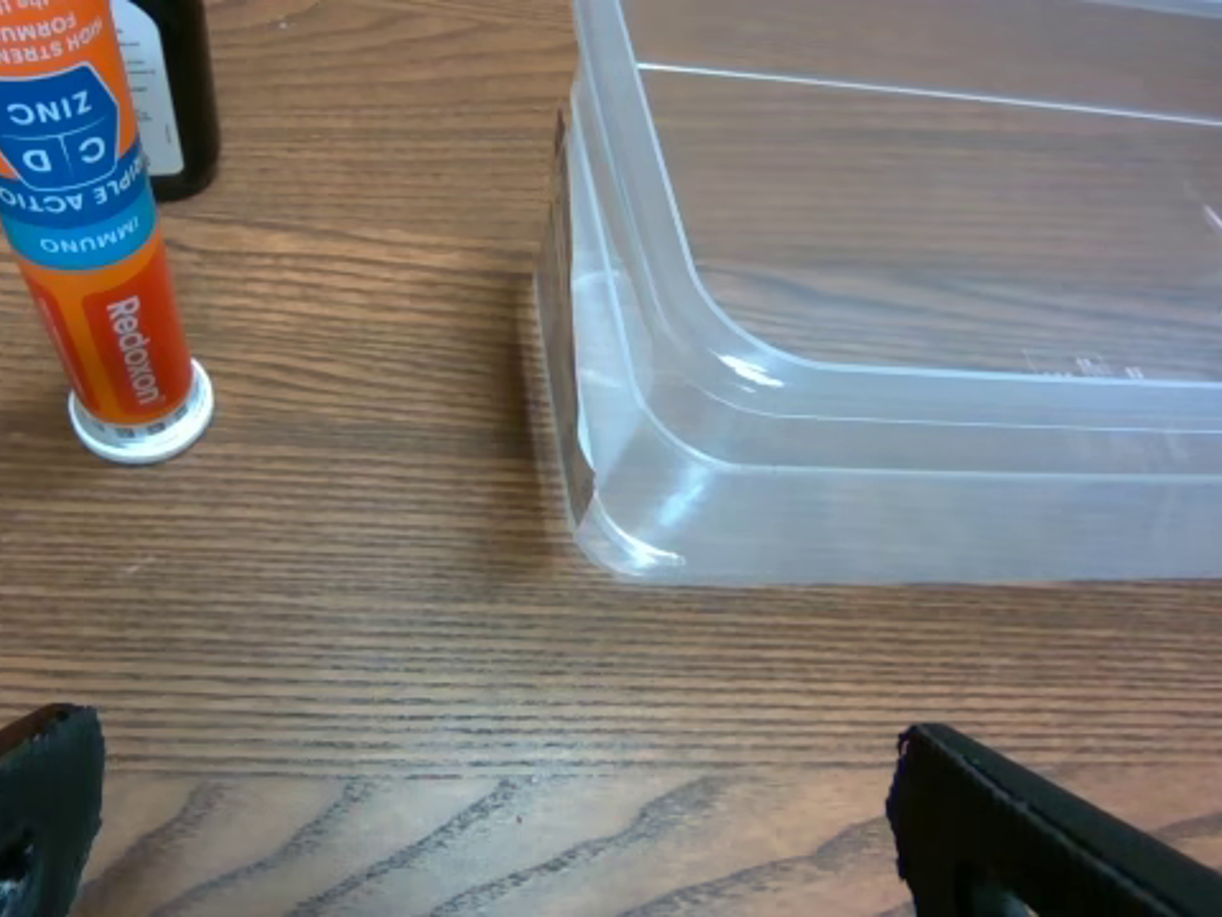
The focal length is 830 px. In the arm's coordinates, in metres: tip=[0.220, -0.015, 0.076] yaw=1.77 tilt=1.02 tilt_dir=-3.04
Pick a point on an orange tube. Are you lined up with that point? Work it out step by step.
Orange tube: at (24, 59)
Where the gripper would land, going straight down: (417, 850)
Offset right in the picture: about -0.072 m
Offset up in the picture: about 0.089 m
Picture right, in the arm's axes = (cos(yaw), sin(yaw)) = (cos(1.77), sin(1.77)) = (-0.198, 0.980)
Picture up, in the arm's axes = (-sin(yaw), cos(yaw)) = (-0.980, -0.198)
Move = offset right * picture right + offset up * picture up = -0.072 * (-0.198, 0.980) + 0.089 * (-0.980, -0.198) = (-0.073, -0.088) m
Target = tip + move = (0.220, -0.015) + (-0.073, -0.088) = (0.147, -0.103) m
Length of the move = sqrt((-0.073)^2 + (-0.088)^2) = 0.114 m
Lined up (within 0.02 m)? 0.114 >= 0.02, so no
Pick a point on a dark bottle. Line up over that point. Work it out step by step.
Dark bottle: at (171, 141)
Where the gripper would land, going straight down: (417, 850)
Offset right in the picture: about -0.083 m
Offset up in the picture: about 0.177 m
Picture right, in the arm's axes = (cos(yaw), sin(yaw)) = (cos(1.77), sin(1.77)) = (-0.198, 0.980)
Picture up, in the arm's axes = (-sin(yaw), cos(yaw)) = (-0.980, -0.198)
Move = offset right * picture right + offset up * picture up = -0.083 * (-0.198, 0.980) + 0.177 * (-0.980, -0.198) = (-0.157, -0.116) m
Target = tip + move = (0.220, -0.015) + (-0.157, -0.116) = (0.063, -0.131) m
Length of the move = sqrt((-0.157)^2 + (-0.116)^2) = 0.195 m
Lined up already (within 0.02 m)? 0.195 >= 0.02, so no
